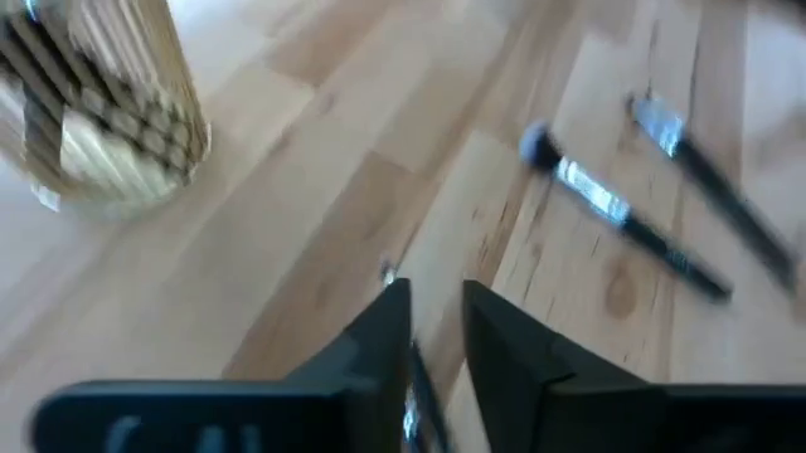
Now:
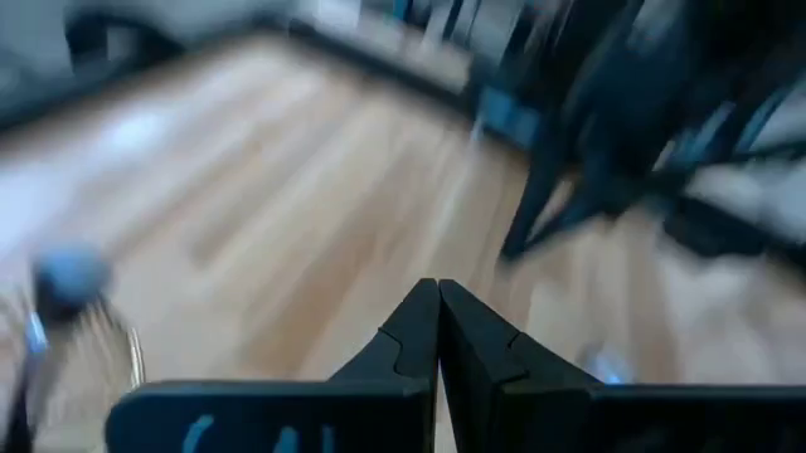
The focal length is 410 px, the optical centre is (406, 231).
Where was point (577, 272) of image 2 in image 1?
[628, 28]
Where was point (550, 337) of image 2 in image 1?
[588, 80]
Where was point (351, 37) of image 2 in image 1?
out of view
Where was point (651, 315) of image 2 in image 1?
[707, 75]
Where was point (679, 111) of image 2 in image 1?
out of view
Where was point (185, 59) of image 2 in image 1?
out of view
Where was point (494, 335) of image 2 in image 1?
on the gripper
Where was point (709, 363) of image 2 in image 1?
[764, 122]
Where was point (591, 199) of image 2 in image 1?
out of view
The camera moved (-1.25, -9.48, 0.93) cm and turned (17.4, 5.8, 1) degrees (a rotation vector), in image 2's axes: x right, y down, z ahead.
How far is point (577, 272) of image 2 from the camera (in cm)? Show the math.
Same point in image 1: (628, 28)
Lens distortion: small
Corrected for the turn = (628, 28) rotated by (-17.4, -5.8, -1) degrees = (558, 169)
Shift in y = 169 - 272 = -103 px
Pixels from centre = 169 - 231 = -62 px
Depth = (focal length * move down - pixels from centre * move ahead) / shift = (410 * (-9.48) - (-62) * 0.93) / (-103) = (-3886.8 - (-57.66)) / (-103) = -3829.14 / (-103) = 37.2 cm
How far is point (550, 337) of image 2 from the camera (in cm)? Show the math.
Same point in image 1: (588, 80)
Lens distortion: small
Corrected for the turn = (588, 80) rotated by (-17.4, -5.8, -1) degrees = (530, 211)
Shift in y = 211 - 337 = -126 px
Pixels from centre = 211 - 231 = -20 px
Depth = (focal length * move down - pixels from centre * move ahead) / shift = (410 * (-9.48) - (-20) * 0.93) / (-126) = (-3886.8 - (-18.6)) / (-126) = -3868.2 / (-126) = 30.7 cm
